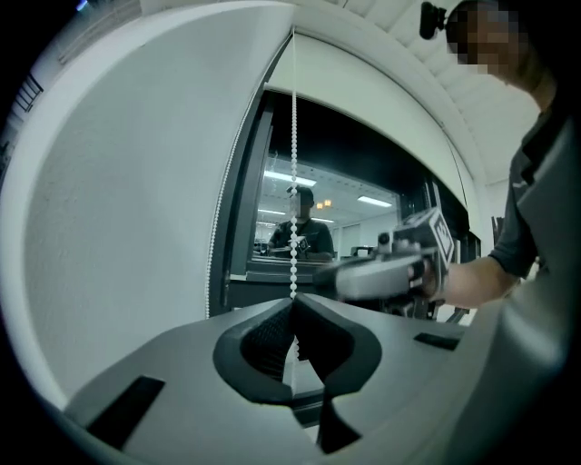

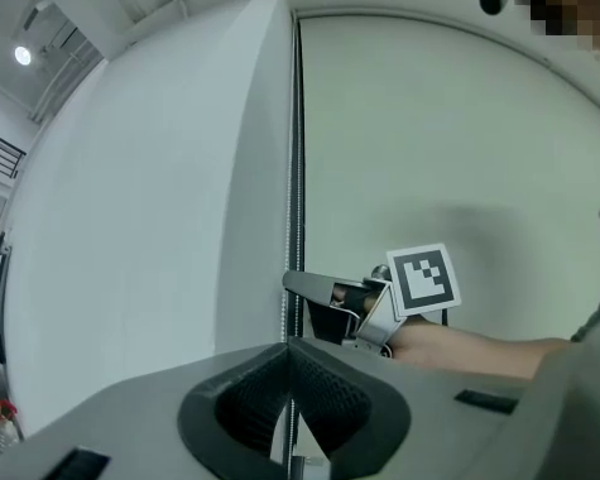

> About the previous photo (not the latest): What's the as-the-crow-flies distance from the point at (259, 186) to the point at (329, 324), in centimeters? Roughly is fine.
30cm.
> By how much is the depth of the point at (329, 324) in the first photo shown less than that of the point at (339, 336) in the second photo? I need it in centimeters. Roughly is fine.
16cm.
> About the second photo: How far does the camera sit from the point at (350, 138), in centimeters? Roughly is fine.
37cm.
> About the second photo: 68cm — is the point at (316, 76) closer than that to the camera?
Yes.
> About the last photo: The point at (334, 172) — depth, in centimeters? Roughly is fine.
35cm.
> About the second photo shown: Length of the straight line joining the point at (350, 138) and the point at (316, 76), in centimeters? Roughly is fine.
26cm.
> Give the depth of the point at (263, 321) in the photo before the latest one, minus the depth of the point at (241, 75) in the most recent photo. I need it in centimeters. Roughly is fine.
-13cm.
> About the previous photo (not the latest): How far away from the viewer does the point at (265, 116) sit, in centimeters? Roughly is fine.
32cm.
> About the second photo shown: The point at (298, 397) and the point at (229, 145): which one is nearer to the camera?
The point at (298, 397).
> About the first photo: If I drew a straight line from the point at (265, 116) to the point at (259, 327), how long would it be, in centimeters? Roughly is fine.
46cm.
